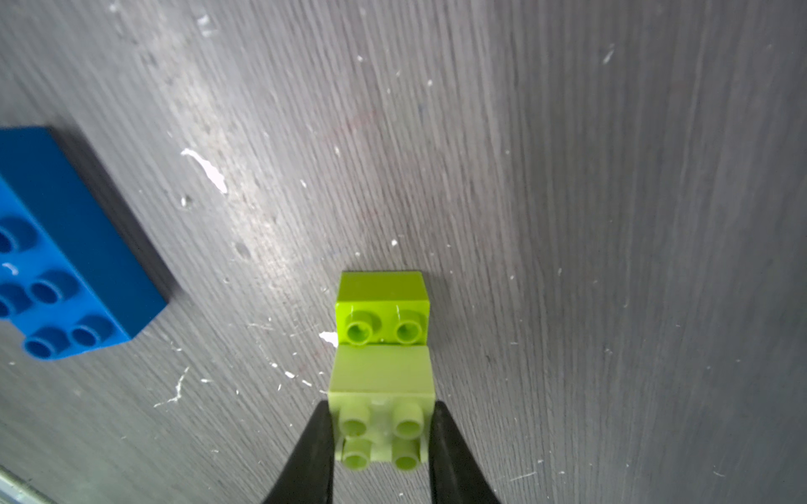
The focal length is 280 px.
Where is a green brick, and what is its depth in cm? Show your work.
Pixel: (382, 396)
Edge pixels: (329, 407), (433, 407)
Size in the image = 433 − 329 = 104 px
Physical size ≈ 3.1 cm
Depth = focal length × physical size / size in the image = 280 × 3.1 / 104 = 8.3 cm
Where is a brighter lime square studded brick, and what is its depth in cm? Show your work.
Pixel: (382, 300)
Edge pixels: (335, 308), (428, 308)
Size in the image = 428 − 335 = 93 px
Physical size ≈ 3.1 cm
Depth = focal length × physical size / size in the image = 280 × 3.1 / 93 = 9.3 cm
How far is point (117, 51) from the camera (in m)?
0.078
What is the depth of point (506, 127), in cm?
9.0
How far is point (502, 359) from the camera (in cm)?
13.2
